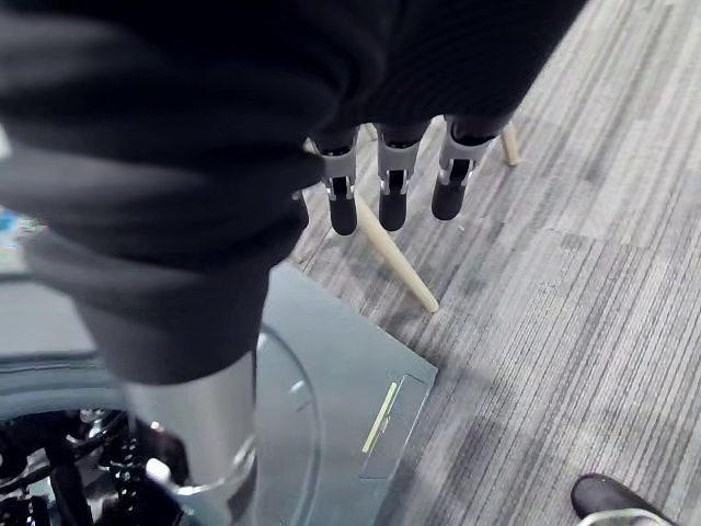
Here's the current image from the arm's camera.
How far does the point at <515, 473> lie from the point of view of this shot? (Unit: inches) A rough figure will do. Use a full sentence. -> Along the camera's viewing axis, the point at <515, 473> is 17 inches out.
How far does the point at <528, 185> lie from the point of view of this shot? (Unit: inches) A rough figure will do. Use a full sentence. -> Along the camera's viewing axis, the point at <528, 185> is 24 inches out.
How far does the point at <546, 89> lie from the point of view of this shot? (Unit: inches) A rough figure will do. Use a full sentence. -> Along the camera's viewing axis, the point at <546, 89> is 27 inches out.
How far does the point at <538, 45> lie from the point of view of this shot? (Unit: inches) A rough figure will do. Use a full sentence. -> Along the camera's viewing axis, the point at <538, 45> is 3 inches out.
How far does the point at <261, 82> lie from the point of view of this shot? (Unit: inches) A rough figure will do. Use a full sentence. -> Along the camera's viewing axis, the point at <261, 82> is 2 inches out.
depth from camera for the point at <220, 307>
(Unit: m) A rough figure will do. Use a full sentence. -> Along the camera's viewing axis, the point at <220, 307> is 0.06 metres out.
